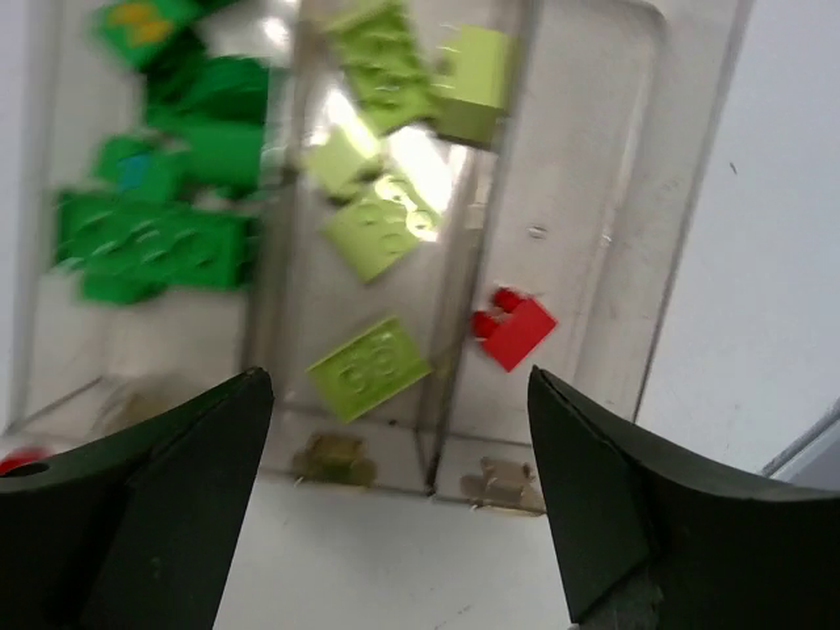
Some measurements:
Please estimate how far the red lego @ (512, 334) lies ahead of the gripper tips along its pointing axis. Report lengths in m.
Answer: 0.057 m
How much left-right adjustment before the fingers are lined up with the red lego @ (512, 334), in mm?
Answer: right by 46 mm
